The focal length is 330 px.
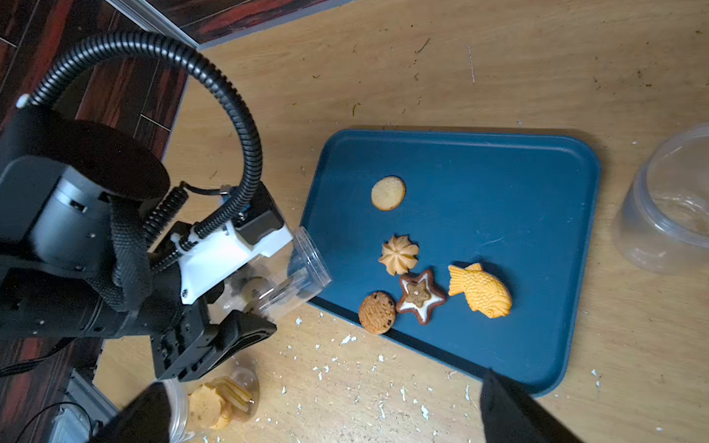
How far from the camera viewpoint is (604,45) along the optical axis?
0.337 meters

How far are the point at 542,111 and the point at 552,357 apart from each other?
0.216 metres

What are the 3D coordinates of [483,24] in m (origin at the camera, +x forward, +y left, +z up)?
(0.401, -0.151, 0.218)

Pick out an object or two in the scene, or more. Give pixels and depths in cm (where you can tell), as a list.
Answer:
- blue tray (508,203): 34.0 cm
- desk (508,45): 38.1 cm
- empty clear tub (706,194)

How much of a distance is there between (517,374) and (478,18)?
366 millimetres

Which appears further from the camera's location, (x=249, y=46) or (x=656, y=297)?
(x=249, y=46)

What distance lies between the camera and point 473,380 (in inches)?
12.57

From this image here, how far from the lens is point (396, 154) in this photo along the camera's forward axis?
1.345 ft

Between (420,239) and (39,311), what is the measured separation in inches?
12.61

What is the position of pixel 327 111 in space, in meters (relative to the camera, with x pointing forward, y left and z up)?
(0.487, 0.042, 0.154)

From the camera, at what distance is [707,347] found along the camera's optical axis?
0.852 ft

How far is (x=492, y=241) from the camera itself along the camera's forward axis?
33.8 centimetres

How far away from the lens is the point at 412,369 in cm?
34.5

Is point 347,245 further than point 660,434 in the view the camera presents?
Yes

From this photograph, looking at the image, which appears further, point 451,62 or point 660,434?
point 451,62

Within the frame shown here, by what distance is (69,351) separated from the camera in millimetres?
635

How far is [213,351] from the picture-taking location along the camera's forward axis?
0.233 meters

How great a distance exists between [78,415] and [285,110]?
673 mm
